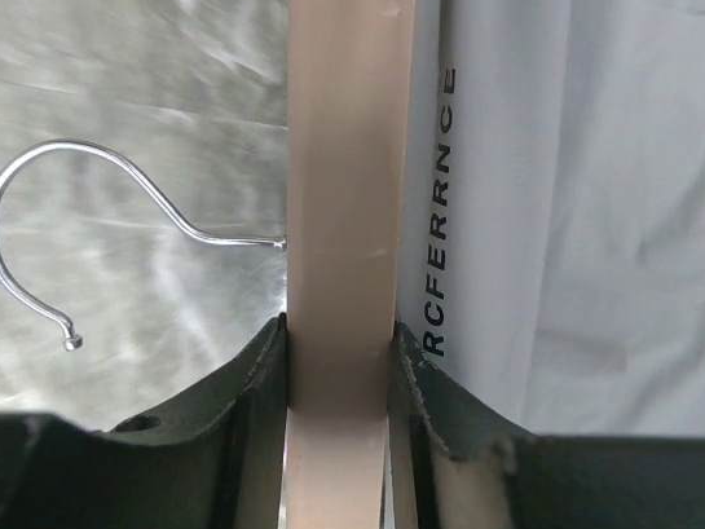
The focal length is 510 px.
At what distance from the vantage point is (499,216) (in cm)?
14.7

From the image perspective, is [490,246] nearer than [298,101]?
No

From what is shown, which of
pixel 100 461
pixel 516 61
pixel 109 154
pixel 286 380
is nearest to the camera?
pixel 100 461

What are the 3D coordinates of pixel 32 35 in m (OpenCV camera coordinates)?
(-0.092, -0.066, 0.147)

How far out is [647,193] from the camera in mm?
148

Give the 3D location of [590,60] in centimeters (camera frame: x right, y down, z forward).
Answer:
(6.6, -5.7, 13.8)

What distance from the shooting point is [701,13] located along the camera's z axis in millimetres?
132

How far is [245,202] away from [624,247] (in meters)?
0.12

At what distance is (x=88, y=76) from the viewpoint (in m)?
0.15

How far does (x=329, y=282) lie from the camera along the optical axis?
12.6cm

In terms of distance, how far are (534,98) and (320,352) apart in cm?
9.1

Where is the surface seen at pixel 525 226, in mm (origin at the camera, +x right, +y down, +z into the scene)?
(52, -11, 149)

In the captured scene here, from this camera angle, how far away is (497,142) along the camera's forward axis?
0.14m

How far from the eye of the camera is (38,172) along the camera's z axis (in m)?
0.16

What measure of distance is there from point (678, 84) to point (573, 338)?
0.08 metres

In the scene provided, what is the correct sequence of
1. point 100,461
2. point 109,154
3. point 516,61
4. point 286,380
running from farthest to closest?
point 109,154
point 516,61
point 286,380
point 100,461

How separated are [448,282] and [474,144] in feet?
0.13

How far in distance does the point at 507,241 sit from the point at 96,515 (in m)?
0.13

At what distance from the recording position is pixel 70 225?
164 millimetres

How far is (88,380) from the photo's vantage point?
0.594 ft

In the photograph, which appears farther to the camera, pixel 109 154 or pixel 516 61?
pixel 109 154

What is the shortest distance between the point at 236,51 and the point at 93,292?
9.2cm

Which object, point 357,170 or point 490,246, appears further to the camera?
point 490,246
